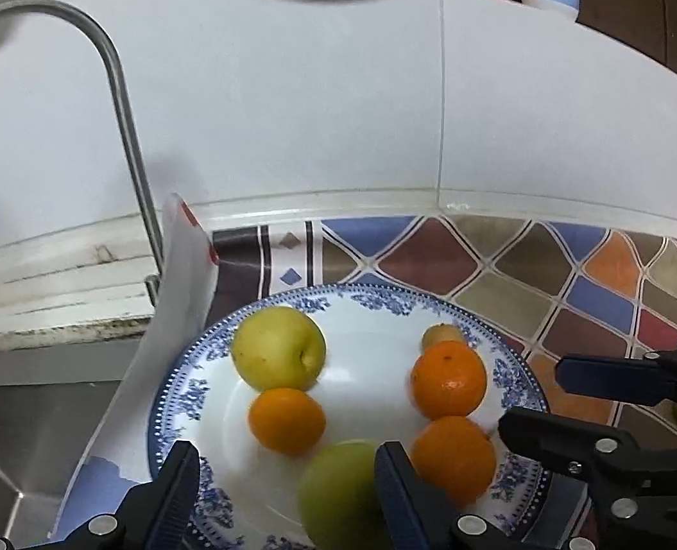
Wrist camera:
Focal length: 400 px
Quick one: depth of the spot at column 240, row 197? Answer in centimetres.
32.3 cm.

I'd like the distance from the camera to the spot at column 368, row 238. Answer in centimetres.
Roughly 31.9 cm from the viewpoint.

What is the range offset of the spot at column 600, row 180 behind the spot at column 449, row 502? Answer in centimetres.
Close to 26.5 cm.

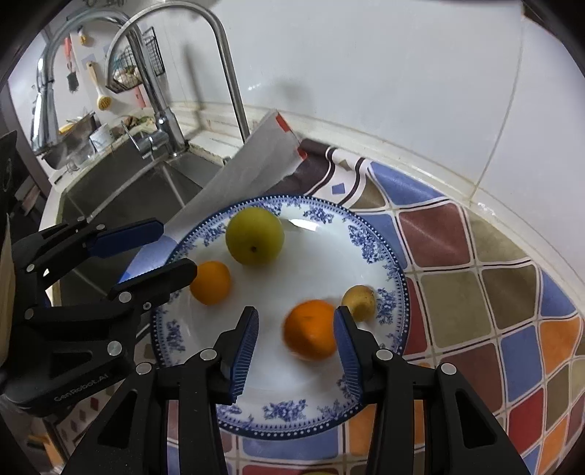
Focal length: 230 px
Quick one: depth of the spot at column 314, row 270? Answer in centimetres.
18.9 cm.

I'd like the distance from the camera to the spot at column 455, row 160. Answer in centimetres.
Roughly 15.9 cm from the viewpoint.

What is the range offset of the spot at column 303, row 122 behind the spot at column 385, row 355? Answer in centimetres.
Close to 18.1 cm.

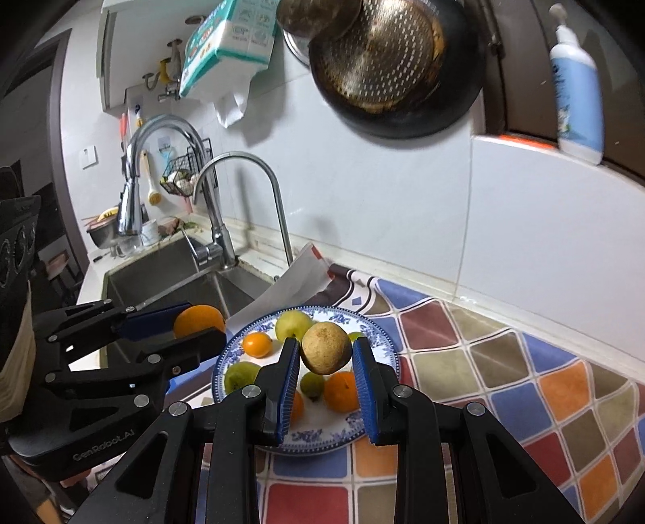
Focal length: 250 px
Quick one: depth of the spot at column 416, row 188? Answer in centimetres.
27.3 cm.

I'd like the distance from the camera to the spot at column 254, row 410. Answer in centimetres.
Roughly 7.1 cm from the viewpoint.

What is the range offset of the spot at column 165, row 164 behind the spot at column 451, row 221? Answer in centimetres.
Close to 53.6 cm.

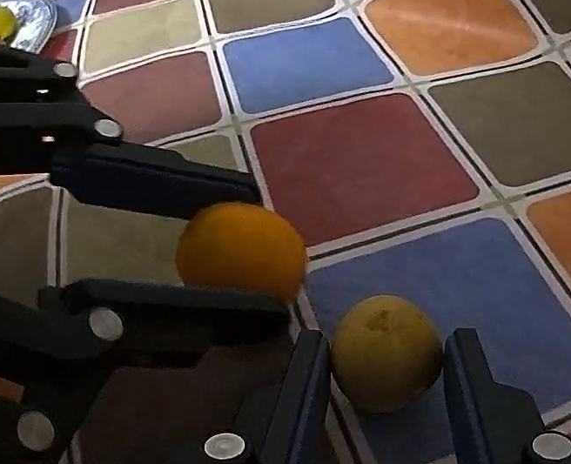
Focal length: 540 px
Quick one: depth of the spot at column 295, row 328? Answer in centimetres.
15.2 cm.

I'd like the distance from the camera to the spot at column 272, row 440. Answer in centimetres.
Roughly 8.4 cm from the viewpoint.

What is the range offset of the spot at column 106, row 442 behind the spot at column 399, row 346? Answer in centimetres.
Close to 2.7 cm.

